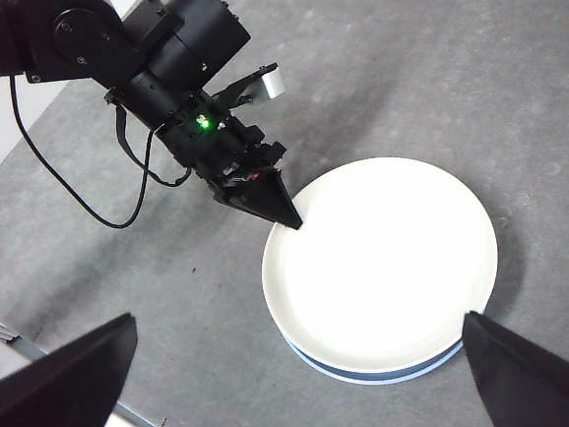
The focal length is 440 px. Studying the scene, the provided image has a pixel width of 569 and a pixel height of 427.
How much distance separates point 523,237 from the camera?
38.9cm

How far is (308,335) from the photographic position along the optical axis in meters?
0.394

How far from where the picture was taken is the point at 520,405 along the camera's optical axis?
93 millimetres

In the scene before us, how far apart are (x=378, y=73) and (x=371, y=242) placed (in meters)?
0.252

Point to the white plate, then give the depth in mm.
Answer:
[380, 261], 405 mm

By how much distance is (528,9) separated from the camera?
524 mm

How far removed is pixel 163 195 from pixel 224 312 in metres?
0.201

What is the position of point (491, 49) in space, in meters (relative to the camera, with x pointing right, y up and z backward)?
(0.240, 0.190, -0.512)

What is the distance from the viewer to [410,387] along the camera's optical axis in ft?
1.179

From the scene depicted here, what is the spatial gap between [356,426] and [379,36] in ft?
1.567

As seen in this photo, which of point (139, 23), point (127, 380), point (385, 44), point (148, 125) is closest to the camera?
point (139, 23)

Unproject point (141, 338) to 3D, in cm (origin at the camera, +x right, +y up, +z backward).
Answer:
(-15.4, -13.5, -48.3)

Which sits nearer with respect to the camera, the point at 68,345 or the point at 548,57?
the point at 68,345

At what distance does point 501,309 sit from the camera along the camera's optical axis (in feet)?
1.195

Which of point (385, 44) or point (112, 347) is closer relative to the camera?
point (112, 347)

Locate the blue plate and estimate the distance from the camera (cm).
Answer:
(372,377), 35.3 cm

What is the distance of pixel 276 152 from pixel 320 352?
0.611 ft

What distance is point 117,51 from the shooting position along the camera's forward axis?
33.0 centimetres

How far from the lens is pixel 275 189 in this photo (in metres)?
0.409
